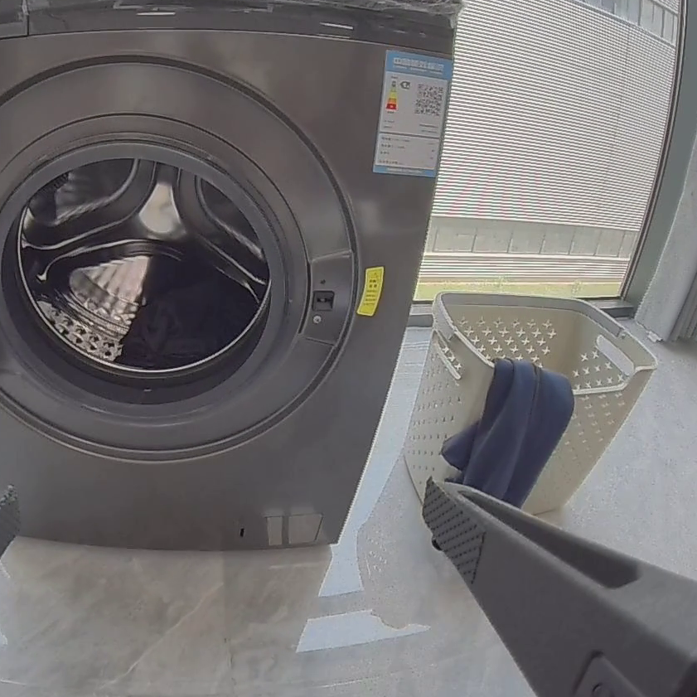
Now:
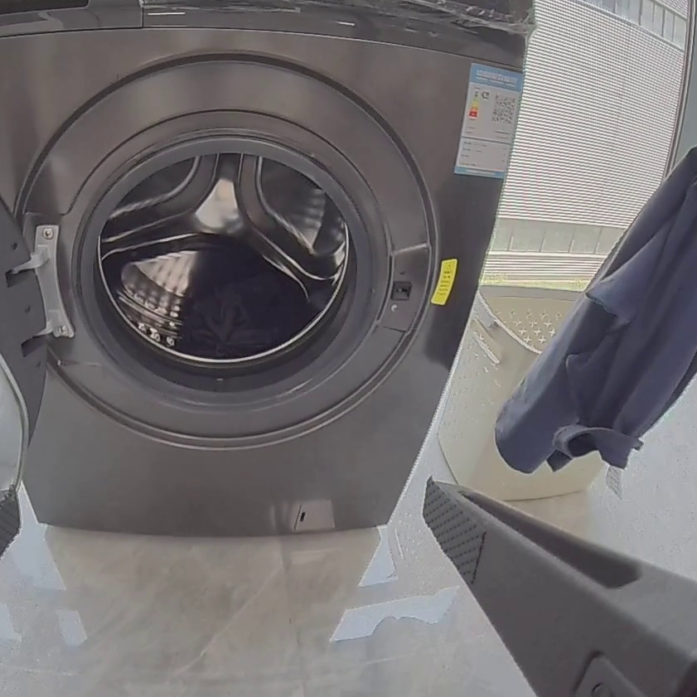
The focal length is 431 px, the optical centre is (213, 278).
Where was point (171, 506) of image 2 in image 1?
[106, 517]
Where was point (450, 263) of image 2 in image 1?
[375, 270]
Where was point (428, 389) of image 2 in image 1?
[363, 405]
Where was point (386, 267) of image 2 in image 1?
[304, 275]
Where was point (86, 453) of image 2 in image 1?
[17, 460]
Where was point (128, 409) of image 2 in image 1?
[52, 417]
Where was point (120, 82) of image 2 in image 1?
[13, 91]
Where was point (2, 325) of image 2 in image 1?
out of view
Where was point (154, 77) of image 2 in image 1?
[45, 84]
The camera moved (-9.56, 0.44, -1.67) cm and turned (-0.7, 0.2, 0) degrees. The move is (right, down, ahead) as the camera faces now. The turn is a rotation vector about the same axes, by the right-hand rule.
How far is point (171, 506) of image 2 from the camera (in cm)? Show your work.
In image 1: (106, 517)
Lens distortion: too large to triangulate
Estimated depth ~ 59.4 cm
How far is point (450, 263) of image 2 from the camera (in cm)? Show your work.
In image 1: (375, 270)
Lens distortion: too large to triangulate
Estimated depth ~ 43.1 cm
